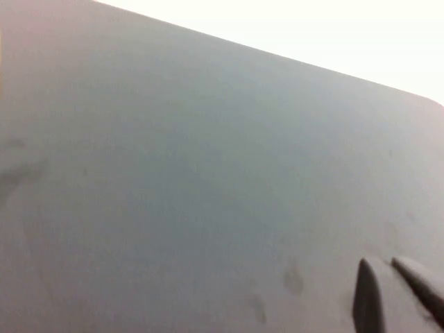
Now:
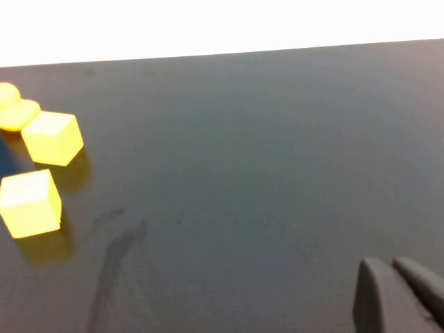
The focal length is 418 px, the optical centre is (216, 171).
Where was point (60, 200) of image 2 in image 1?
out of view
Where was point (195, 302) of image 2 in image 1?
[80, 257]
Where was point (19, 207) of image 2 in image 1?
out of view
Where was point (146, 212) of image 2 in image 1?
[49, 153]
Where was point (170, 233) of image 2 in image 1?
[71, 181]
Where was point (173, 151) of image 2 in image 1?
[96, 100]
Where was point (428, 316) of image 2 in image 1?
on the gripper
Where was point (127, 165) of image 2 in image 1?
[41, 98]
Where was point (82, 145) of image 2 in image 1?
out of view
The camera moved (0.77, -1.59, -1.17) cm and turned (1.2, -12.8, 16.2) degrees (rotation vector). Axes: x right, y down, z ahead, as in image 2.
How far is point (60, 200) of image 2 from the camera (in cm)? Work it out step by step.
Match in image 1: out of view, so can't triangulate
Depth ≈ 35.2 cm
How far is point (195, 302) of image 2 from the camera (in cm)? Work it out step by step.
Match in image 1: (80, 257)
Lens distortion: small
Corrected for the turn = (80, 257) rotated by (-1.2, 12.8, -16.2) degrees = (205, 283)
Shift in y = 283 − 302 = -19 px
Pixels from centre = 283 − 171 = 112 px
Depth = (focal length × move down − pixels from centre × move ahead) / shift = (418 × (-1.59) − 112 × (-1.17)) / (-19) = (-664.62 − (-131.04)) / (-19) = -533.58 / (-19) = 28.1 cm
